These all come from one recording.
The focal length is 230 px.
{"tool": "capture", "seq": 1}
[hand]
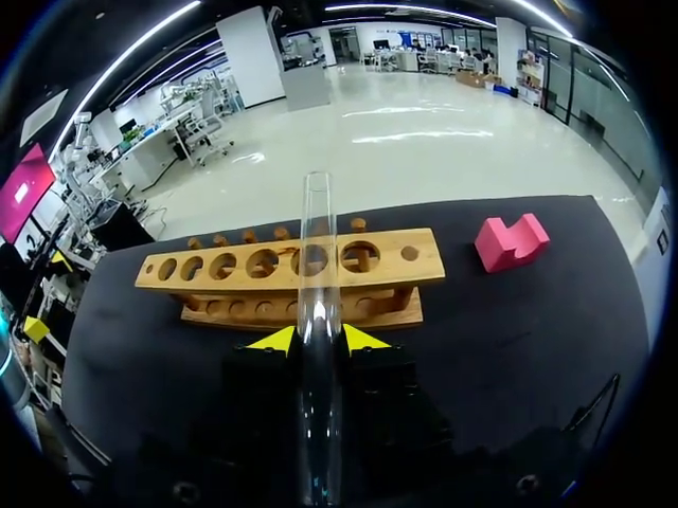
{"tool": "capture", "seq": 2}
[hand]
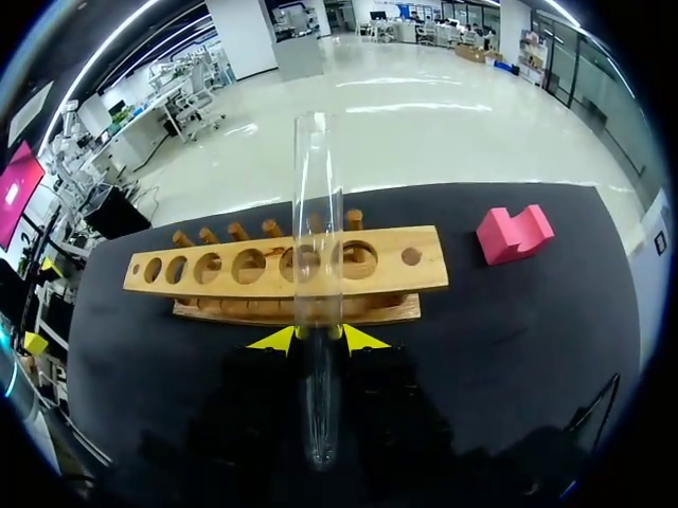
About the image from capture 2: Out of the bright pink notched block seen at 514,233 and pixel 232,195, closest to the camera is the bright pink notched block seen at 514,233.
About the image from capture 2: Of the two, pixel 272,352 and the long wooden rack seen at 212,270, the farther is the long wooden rack seen at 212,270.
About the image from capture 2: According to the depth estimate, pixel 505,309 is 150 mm from the camera.
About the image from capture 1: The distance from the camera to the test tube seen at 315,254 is 114 mm.
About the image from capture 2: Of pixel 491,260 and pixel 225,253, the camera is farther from pixel 491,260.
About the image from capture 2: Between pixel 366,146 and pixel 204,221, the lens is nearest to pixel 204,221.
